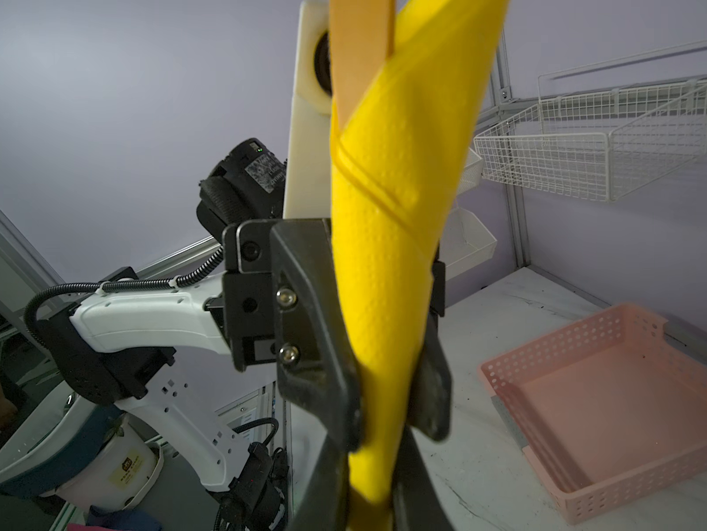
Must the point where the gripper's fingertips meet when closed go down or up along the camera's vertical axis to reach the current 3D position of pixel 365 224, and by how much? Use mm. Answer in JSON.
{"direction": "up", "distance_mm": 55}

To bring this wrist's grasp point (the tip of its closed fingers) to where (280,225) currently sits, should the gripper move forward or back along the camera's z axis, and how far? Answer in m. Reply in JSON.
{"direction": "forward", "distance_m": 0.021}

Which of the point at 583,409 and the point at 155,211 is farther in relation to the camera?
the point at 155,211

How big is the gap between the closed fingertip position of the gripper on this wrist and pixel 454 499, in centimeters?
47.7

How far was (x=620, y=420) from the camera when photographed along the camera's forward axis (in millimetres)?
440

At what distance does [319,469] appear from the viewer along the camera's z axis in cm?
7.1

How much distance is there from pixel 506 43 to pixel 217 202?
0.70 metres

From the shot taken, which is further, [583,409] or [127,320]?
[583,409]

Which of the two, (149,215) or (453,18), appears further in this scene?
(149,215)

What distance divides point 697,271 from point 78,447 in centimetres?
110.9

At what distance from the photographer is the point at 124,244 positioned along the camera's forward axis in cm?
63.7

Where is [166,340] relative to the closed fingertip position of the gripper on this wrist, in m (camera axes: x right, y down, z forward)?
(-0.189, 0.022, 0.212)

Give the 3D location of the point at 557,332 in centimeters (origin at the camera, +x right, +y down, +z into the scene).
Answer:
(35.8, 10.9, 50.9)

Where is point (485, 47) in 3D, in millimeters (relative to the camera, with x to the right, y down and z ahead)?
(22, -34, 48)

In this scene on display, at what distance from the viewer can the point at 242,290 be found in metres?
0.14

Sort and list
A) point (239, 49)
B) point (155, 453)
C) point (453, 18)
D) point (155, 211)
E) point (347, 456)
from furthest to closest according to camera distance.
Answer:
point (155, 453) → point (155, 211) → point (239, 49) → point (347, 456) → point (453, 18)

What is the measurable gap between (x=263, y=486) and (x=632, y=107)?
78.8cm

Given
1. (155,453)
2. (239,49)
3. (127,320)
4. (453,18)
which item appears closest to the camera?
(453,18)

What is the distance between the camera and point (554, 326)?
0.62 m

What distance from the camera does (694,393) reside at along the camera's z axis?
42.5 centimetres

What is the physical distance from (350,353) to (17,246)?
0.81m

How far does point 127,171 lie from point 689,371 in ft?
3.29

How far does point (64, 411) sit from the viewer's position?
69.7 cm

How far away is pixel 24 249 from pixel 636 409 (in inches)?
43.02

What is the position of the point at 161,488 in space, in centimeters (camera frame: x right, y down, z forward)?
(-42.3, 46.0, 68.7)

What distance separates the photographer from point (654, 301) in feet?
1.72

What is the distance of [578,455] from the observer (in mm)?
428
